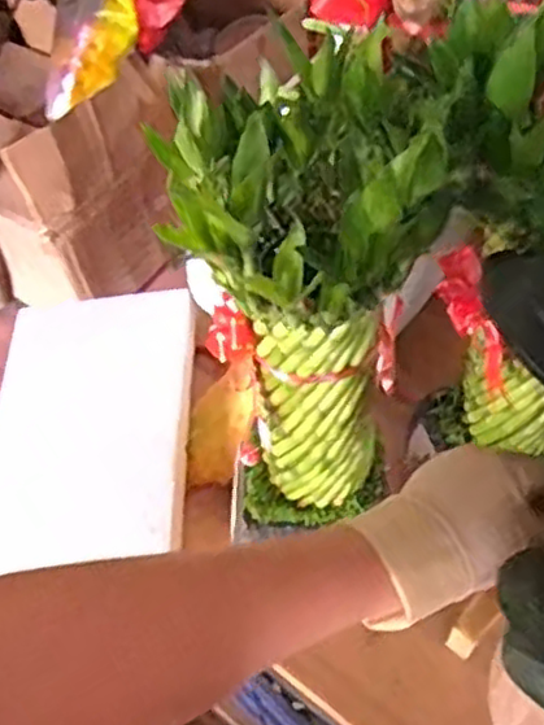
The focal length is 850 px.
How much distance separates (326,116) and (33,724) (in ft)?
1.167

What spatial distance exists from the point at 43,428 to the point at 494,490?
53.9 cm

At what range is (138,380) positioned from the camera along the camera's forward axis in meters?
0.884

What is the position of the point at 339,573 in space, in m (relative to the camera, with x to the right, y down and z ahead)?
(0.034, 0.106, 0.425)

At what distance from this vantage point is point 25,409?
0.870 metres

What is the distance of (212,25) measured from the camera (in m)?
1.932

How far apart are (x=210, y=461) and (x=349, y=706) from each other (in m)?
0.245

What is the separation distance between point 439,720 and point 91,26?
1.483 m

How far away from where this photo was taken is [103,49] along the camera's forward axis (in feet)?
5.748

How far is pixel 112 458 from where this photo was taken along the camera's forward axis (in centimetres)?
88.4

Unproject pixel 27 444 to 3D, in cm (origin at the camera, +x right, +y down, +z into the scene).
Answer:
(-25.3, 8.5, 87.2)

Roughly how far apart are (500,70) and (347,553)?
25.3 cm

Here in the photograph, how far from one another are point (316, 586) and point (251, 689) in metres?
0.577

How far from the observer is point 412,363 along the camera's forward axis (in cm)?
87.8

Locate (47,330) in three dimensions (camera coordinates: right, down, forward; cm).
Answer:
(-23.2, -3.3, 87.1)

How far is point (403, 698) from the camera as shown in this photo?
2.214 ft

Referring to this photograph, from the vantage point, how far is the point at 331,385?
53.6cm

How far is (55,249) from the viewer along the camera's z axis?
6.047 ft
